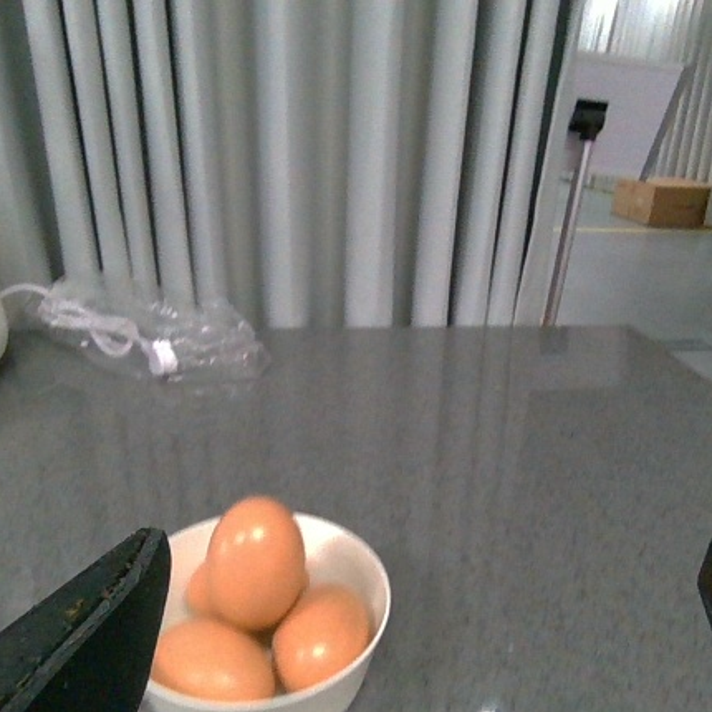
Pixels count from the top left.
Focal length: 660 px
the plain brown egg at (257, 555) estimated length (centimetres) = 5.7
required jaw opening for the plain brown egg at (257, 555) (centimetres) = 4.0
